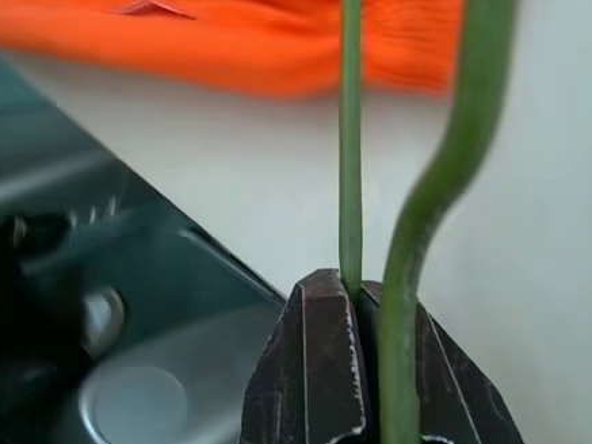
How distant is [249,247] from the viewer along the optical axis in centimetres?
18.4

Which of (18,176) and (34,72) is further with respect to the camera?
(18,176)

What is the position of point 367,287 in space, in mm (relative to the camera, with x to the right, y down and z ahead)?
(11, 10, 80)

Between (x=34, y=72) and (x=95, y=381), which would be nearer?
(x=34, y=72)

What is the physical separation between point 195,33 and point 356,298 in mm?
116

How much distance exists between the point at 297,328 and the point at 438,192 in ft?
0.08

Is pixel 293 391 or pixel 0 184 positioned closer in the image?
pixel 293 391

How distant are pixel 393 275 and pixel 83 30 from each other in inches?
5.86

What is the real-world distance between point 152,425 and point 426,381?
0.30 meters

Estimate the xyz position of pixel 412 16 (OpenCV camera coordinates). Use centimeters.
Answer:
(3.5, -6.1, 16.1)

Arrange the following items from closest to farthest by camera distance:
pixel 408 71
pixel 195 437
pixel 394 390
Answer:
1. pixel 394 390
2. pixel 408 71
3. pixel 195 437

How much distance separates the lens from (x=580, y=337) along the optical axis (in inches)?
6.18

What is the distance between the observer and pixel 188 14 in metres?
0.17

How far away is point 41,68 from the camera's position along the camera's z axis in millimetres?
213

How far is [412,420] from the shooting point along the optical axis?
5.8 centimetres

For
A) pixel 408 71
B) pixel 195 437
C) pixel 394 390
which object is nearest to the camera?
pixel 394 390

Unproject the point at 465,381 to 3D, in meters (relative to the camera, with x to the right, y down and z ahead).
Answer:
(0.021, 0.019, 0.064)

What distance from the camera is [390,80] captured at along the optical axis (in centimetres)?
16.4

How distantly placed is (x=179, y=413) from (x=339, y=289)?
0.28 meters

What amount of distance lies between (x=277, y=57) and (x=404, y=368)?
118 millimetres

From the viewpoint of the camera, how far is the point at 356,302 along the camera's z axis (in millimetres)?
79

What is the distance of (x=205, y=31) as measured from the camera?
165mm

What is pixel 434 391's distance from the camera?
6.2 cm
